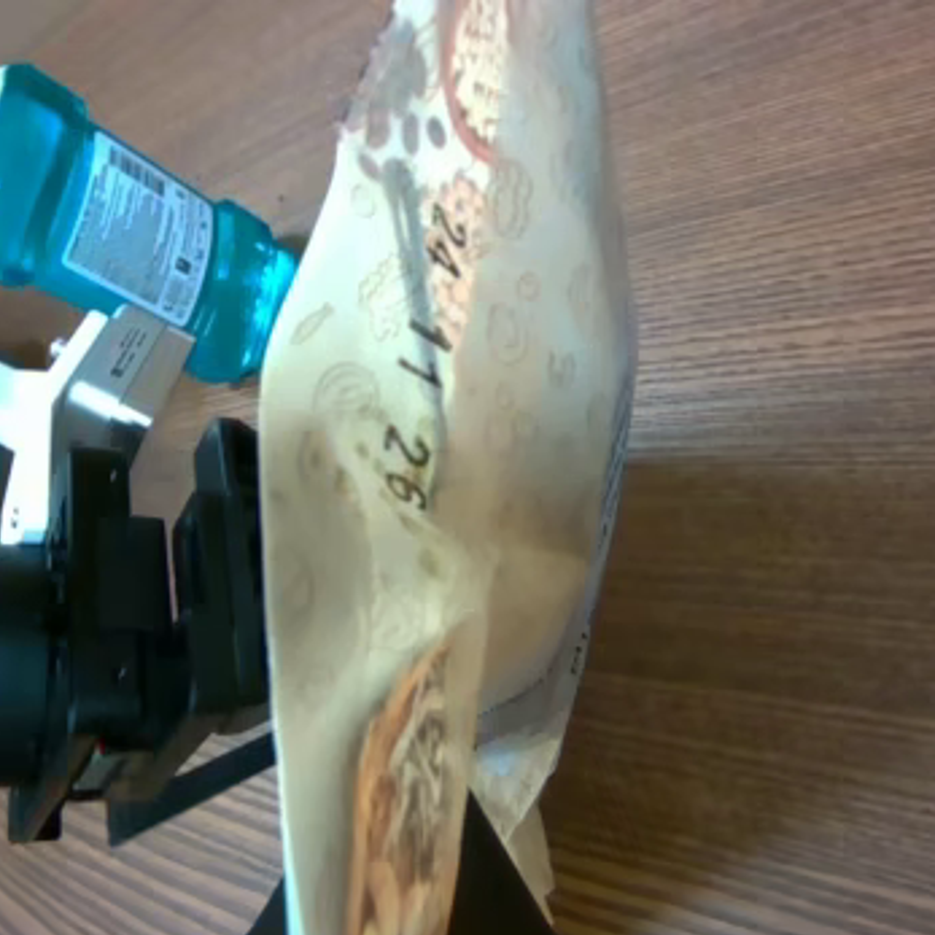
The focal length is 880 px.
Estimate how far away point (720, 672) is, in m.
0.214
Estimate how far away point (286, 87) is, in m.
0.435
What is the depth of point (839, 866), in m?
0.186
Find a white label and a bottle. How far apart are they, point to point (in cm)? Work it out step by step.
White label: pixel (146, 219), depth ≈ 33.2 cm
Bottle: pixel (68, 216), depth ≈ 30.9 cm
Difference across the image ≈ 2.2 cm
Depth difference = 33.2 - 30.9 = 2.3 cm
Total distance = √(difference across the image² + depth difference²) = √(2.2² + 2.3²) = 3.2 cm
